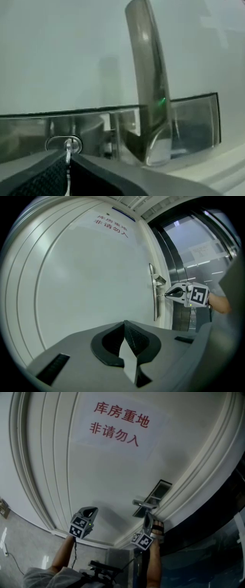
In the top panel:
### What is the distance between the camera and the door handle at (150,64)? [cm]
From the viewpoint of this photo, the door handle at (150,64) is 10.5 centimeters away.

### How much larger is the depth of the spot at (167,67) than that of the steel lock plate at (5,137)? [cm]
The depth of the spot at (167,67) exceeds that of the steel lock plate at (5,137) by 6.3 centimeters.

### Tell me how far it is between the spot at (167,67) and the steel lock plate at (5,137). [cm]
A string stretched from the spot at (167,67) to the steel lock plate at (5,137) would measure 21.3 centimeters.

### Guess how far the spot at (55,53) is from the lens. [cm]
The camera sees the spot at (55,53) at a depth of 15.0 centimeters.

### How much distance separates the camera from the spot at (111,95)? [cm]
The spot at (111,95) appears at a camera distance of 16.5 centimeters.

